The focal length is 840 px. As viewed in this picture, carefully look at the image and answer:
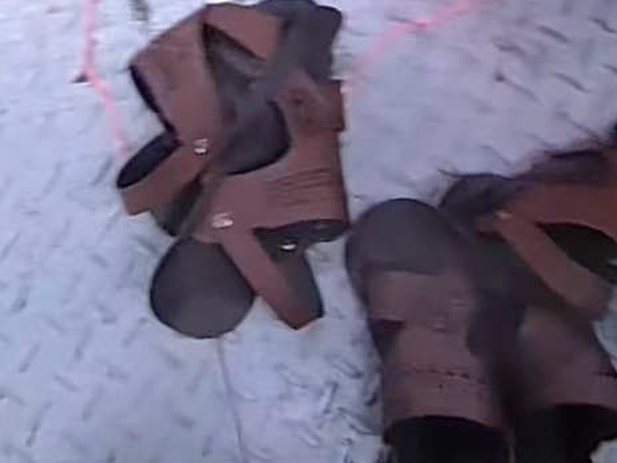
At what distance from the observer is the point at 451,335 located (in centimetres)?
63.0

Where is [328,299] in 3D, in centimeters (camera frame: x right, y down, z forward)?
(1.5, 5.4, 68.2)

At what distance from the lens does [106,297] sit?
0.662 metres

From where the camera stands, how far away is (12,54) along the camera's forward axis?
2.277ft

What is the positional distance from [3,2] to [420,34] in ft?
1.200

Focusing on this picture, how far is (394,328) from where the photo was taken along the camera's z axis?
647mm

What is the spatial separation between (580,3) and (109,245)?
458mm

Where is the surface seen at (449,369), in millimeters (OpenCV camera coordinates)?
(98, 98, 618)

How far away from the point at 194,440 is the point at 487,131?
1.150 ft

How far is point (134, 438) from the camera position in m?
0.643

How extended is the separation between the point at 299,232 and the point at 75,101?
22.0cm

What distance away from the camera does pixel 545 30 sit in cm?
75.2

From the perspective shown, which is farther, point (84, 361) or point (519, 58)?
point (519, 58)

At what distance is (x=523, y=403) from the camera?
2.056ft

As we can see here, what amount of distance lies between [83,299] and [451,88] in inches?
14.07

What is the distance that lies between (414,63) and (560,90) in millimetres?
125

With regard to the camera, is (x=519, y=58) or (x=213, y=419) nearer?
(x=213, y=419)

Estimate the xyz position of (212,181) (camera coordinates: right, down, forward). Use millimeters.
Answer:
(-74, -38, 632)

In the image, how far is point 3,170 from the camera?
2.195 feet

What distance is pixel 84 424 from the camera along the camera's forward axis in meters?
0.642
